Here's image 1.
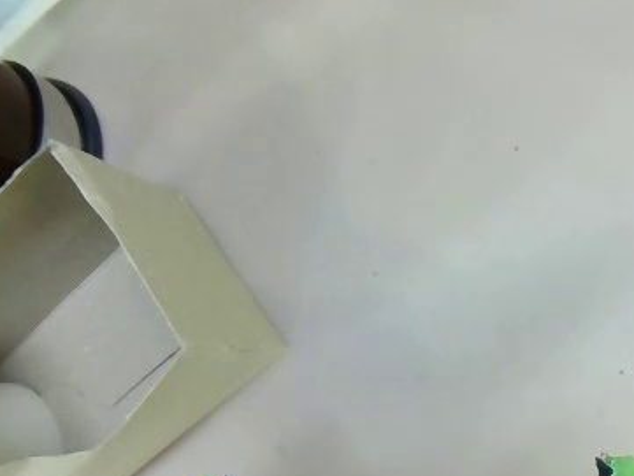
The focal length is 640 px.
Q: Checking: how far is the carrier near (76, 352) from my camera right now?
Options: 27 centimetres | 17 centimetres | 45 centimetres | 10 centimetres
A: 27 centimetres
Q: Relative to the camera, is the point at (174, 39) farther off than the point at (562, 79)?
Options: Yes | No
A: Yes
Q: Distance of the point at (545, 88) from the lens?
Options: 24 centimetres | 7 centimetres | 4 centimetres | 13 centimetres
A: 24 centimetres
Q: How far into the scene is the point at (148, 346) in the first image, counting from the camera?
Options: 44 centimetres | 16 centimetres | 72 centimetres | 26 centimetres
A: 26 centimetres
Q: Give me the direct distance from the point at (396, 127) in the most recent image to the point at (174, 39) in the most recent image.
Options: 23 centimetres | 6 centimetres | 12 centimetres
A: 12 centimetres
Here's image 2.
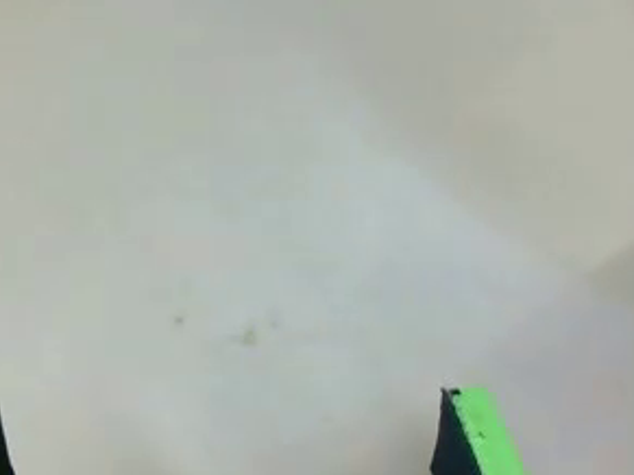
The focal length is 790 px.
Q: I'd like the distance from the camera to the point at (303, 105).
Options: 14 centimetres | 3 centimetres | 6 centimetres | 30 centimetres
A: 30 centimetres
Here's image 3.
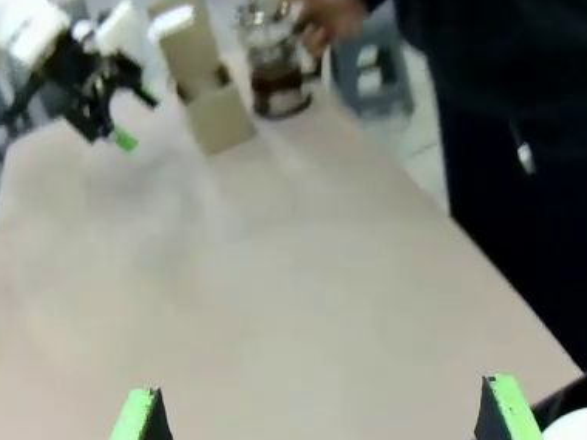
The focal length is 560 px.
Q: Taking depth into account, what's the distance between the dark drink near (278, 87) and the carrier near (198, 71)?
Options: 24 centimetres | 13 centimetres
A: 13 centimetres
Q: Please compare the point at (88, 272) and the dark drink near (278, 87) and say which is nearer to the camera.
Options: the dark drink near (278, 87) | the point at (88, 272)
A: the point at (88, 272)
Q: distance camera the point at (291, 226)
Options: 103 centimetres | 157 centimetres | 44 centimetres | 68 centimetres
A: 68 centimetres
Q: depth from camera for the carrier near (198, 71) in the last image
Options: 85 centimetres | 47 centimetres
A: 85 centimetres
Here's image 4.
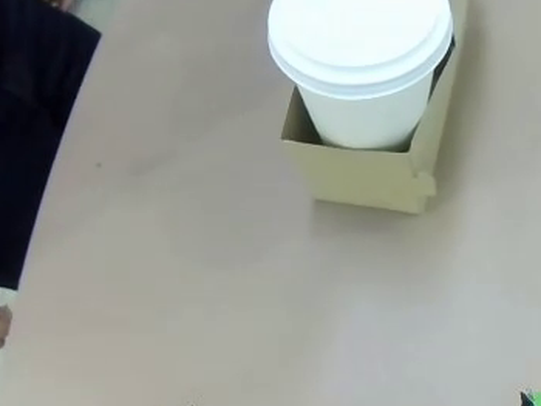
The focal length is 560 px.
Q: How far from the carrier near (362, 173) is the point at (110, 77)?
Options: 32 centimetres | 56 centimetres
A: 32 centimetres
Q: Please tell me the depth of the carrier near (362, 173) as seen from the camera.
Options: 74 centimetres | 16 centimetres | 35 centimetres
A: 35 centimetres
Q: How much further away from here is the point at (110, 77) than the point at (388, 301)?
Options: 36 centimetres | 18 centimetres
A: 18 centimetres
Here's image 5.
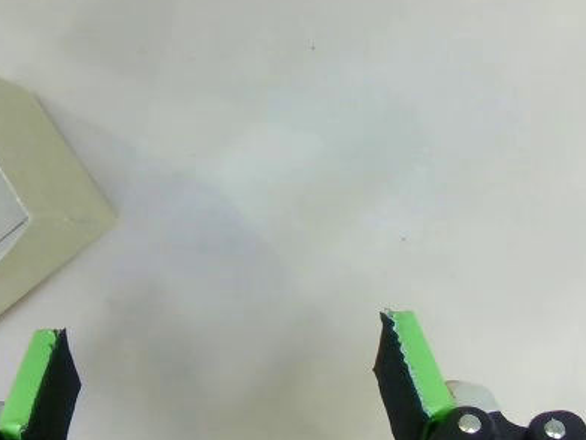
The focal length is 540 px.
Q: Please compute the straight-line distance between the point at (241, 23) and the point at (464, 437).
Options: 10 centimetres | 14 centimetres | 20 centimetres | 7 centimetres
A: 20 centimetres
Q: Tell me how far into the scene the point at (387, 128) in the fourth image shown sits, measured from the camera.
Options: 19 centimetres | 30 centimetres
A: 30 centimetres
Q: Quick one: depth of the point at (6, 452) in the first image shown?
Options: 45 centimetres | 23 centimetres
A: 23 centimetres
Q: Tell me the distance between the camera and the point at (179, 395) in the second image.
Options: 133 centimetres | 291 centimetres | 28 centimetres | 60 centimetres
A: 28 centimetres
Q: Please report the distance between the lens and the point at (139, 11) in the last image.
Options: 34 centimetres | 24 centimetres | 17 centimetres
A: 24 centimetres
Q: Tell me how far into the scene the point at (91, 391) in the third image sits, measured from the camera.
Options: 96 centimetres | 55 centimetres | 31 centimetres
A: 55 centimetres
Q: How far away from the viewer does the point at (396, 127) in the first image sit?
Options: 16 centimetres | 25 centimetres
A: 25 centimetres
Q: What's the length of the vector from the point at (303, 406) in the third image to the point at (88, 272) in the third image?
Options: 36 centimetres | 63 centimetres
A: 36 centimetres
